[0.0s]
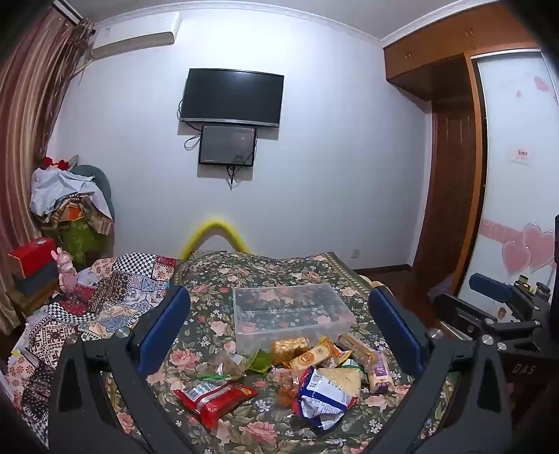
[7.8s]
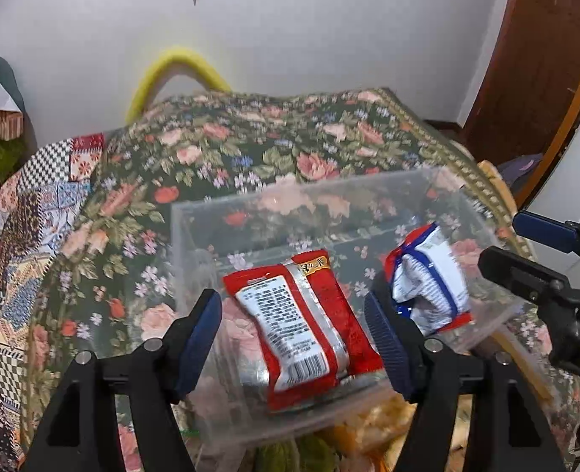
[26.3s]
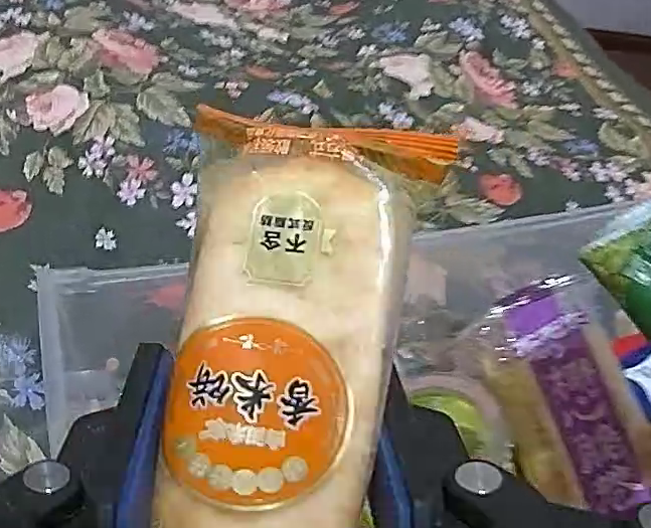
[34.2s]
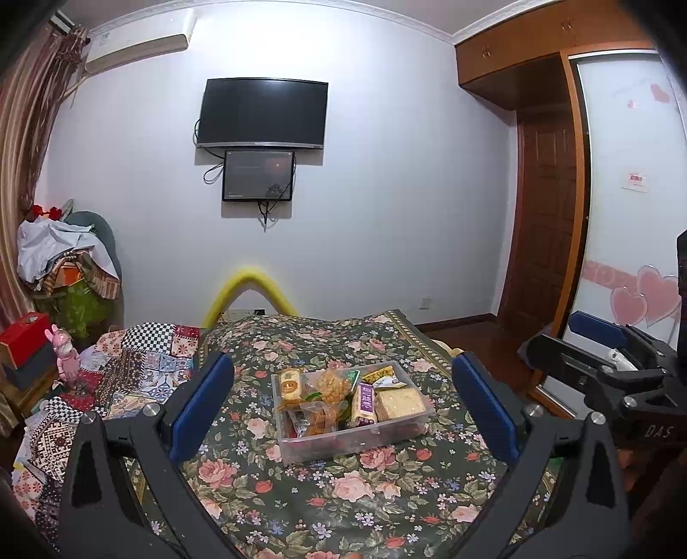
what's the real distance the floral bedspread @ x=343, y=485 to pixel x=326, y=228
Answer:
Around 1.41 m.
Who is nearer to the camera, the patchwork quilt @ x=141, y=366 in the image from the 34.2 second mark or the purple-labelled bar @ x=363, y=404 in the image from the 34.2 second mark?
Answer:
The closer one is the purple-labelled bar.
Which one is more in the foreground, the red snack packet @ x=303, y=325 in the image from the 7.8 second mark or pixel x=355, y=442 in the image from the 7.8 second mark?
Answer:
Pixel x=355, y=442 in the image from the 7.8 second mark is closer.
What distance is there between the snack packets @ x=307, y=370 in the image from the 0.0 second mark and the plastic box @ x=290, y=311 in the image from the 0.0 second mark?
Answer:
approx 0.28 m
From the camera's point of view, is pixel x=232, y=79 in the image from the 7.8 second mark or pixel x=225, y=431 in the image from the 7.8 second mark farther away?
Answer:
It's pixel x=232, y=79 in the image from the 7.8 second mark.
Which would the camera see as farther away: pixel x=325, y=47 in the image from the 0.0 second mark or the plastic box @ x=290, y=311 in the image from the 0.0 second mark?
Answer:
Pixel x=325, y=47 in the image from the 0.0 second mark, I'd say.
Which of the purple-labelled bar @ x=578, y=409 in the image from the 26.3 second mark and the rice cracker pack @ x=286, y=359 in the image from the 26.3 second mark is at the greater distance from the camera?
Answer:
That would be the purple-labelled bar.
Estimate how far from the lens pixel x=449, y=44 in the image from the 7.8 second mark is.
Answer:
Close to 1.14 m.
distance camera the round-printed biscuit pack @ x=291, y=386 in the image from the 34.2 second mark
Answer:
About 0.40 m.
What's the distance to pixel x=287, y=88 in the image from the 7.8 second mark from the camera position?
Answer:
It's 1.22 m away.
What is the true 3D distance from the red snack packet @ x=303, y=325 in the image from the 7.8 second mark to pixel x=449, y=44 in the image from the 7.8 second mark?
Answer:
Estimated: 1.96 m.
